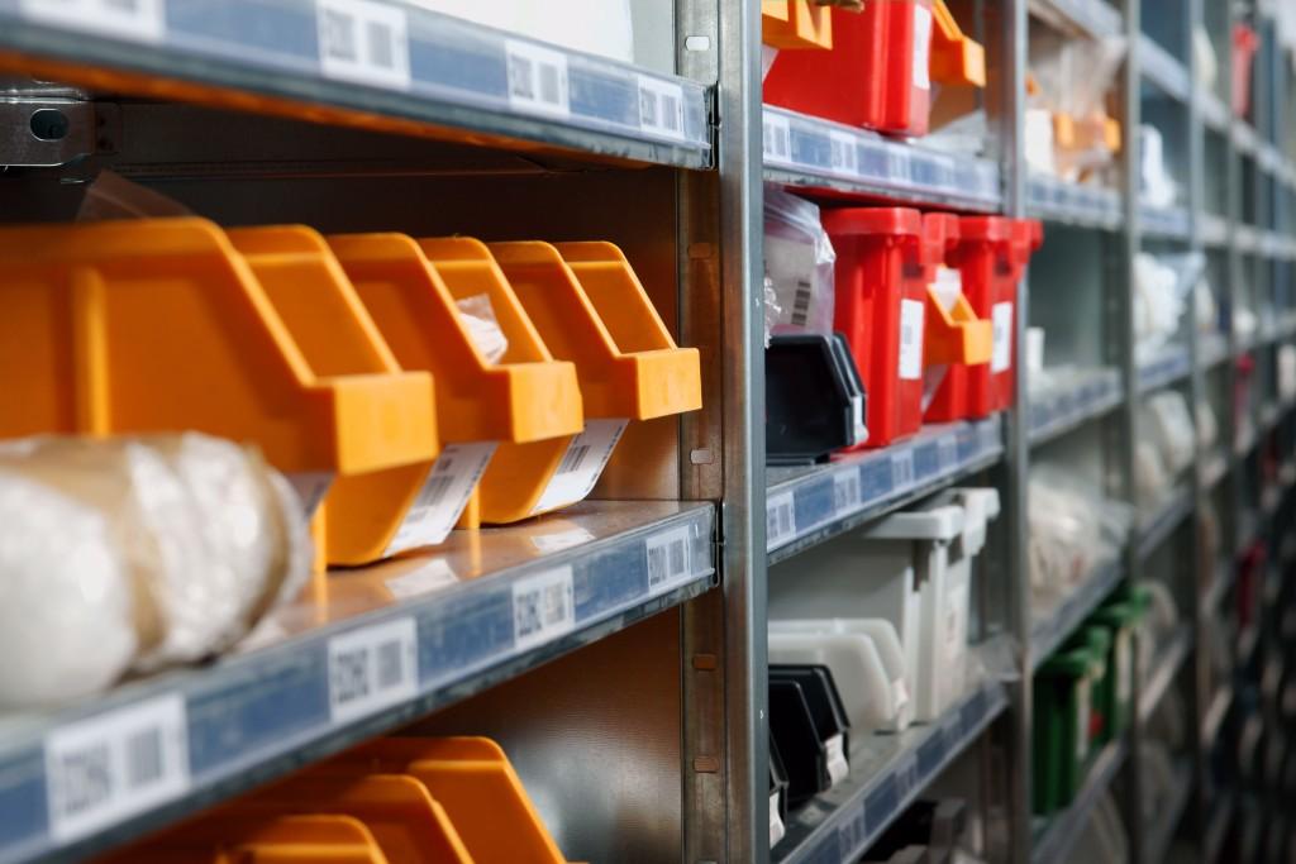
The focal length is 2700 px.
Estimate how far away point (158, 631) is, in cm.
119.2
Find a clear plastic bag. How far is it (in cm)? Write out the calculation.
Pixel: (797, 266)
Edge pixels: (786, 192), (806, 332)
Apparent span = √((806 − 786)² + (332 − 192)²) = 141 px
Real span ≈ 10.3 cm
Depth = focal length × real span / apparent span = 2700 × 10.3 / 141 = 197.2 cm
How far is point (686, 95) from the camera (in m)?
1.594
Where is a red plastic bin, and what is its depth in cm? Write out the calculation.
Pixel: (882, 311)
Edge pixels: (872, 208), (896, 438)
Apparent span = √((896 − 872)² + (438 − 208)²) = 231 px
Real span ≈ 17.7 cm
Depth = focal length × real span / apparent span = 2700 × 17.7 / 231 = 206.9 cm
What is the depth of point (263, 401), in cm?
128.9
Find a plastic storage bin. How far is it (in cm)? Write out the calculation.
Pixel: (465, 373)
Edge pixels: (399, 235), (534, 500)
Apparent span = √((534 − 399)² + (500 − 235)²) = 297 px
Real span ≈ 15.6 cm
Depth = focal length × real span / apparent span = 2700 × 15.6 / 297 = 141.8 cm
